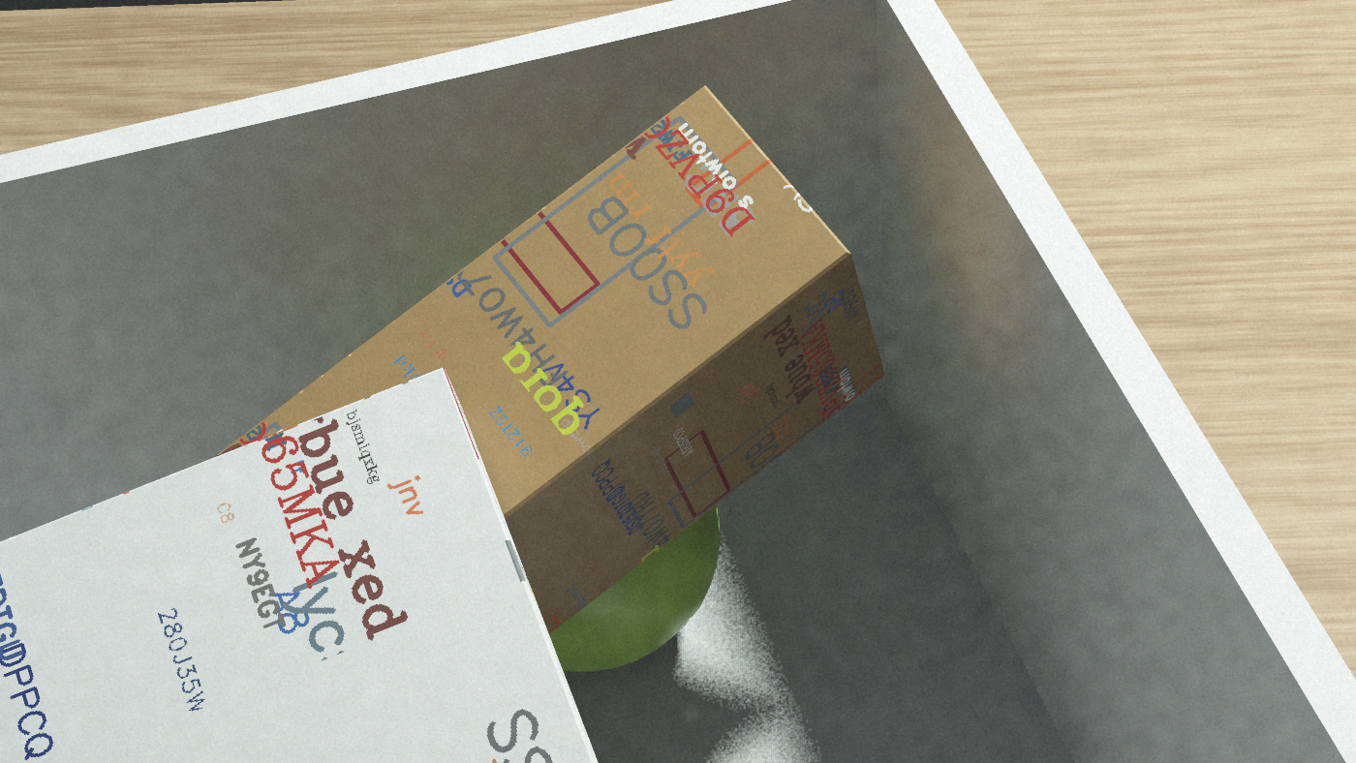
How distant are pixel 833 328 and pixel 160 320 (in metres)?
0.209

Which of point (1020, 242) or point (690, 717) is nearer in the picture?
point (1020, 242)

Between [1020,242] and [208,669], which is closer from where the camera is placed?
[208,669]

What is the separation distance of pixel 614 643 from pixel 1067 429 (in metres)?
0.158

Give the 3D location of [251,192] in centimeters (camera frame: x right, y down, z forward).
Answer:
(-12.2, -5.4, 90.8)

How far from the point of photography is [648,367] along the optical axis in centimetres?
81.1

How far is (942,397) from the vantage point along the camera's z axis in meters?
0.965

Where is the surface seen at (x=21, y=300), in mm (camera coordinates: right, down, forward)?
(-188, -23, 909)

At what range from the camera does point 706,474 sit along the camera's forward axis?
2.859 feet

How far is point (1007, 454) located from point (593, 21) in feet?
0.567

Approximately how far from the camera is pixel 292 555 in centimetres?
77.6

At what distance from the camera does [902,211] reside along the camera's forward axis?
958 mm

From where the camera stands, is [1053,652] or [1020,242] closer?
[1020,242]

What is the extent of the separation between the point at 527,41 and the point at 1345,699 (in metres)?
0.325

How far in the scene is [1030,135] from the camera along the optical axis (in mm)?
1137

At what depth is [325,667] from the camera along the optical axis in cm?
76.2

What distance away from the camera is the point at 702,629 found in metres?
0.967
